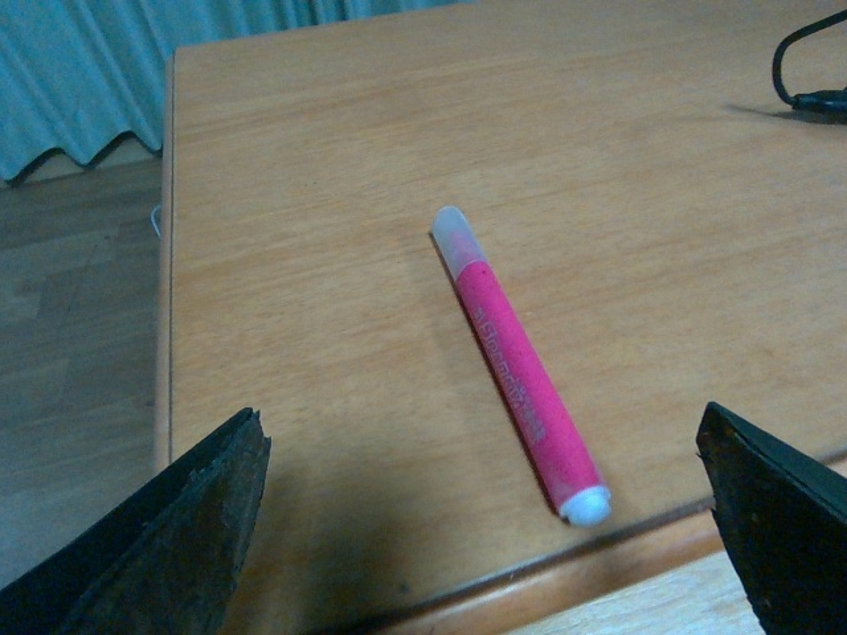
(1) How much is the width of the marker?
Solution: Approximately 1.5 cm
